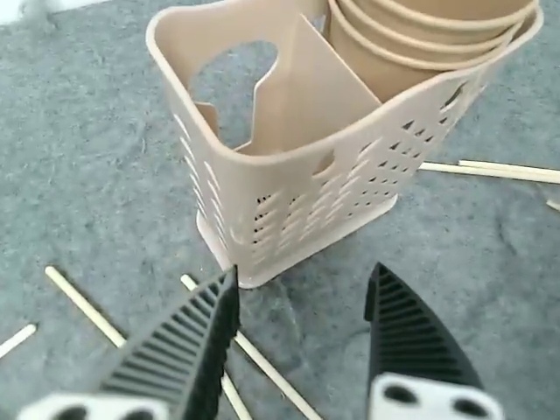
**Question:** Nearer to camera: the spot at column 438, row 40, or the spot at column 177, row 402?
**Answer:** the spot at column 177, row 402

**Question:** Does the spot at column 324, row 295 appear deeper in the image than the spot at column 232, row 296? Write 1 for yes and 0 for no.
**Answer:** 1

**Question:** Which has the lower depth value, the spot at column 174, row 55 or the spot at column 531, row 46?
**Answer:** the spot at column 174, row 55

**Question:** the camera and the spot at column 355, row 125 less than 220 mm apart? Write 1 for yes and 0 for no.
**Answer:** 1

